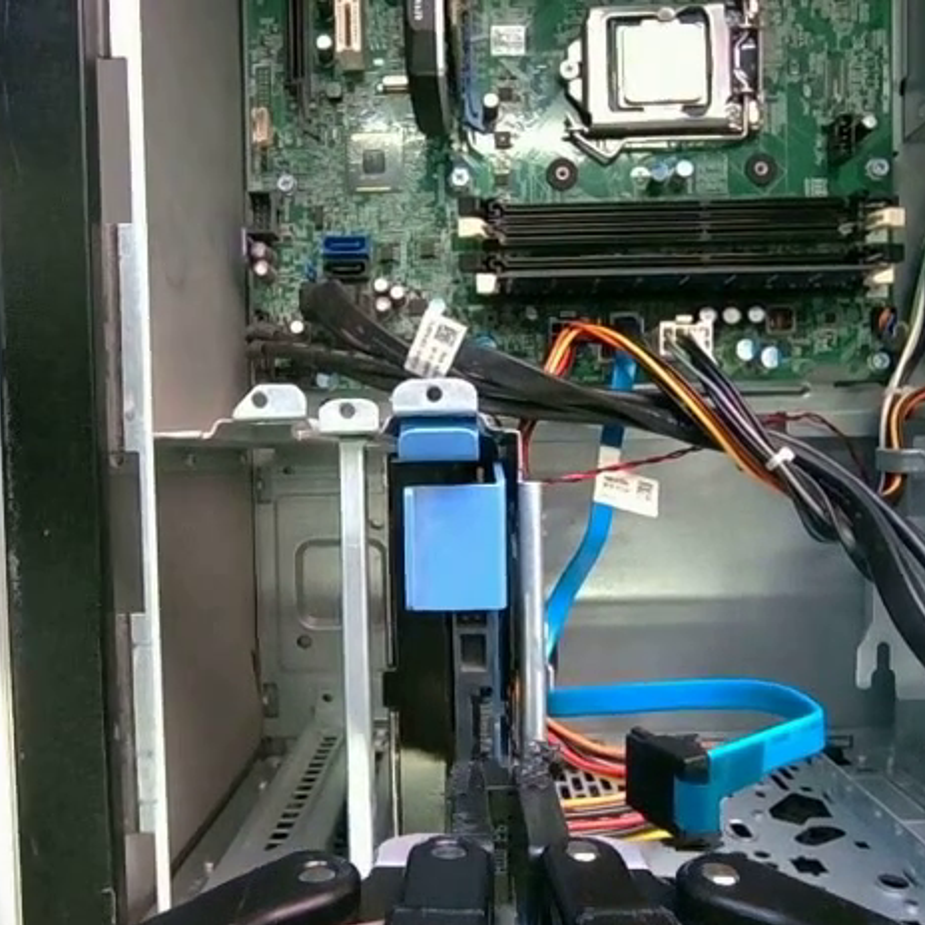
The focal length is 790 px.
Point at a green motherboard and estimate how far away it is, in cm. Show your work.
Pixel: (339, 154)
Edge pixels: (250, 191), (892, 191)
Apparent span = 892 - 250 = 642 px
True span ≈ 24.0 cm
Distance from the camera = focal length × true span / apparent span = 790 × 24.0 / 642 = 29.5 cm
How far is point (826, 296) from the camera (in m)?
0.298
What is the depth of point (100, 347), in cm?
14.9
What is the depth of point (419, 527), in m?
0.164
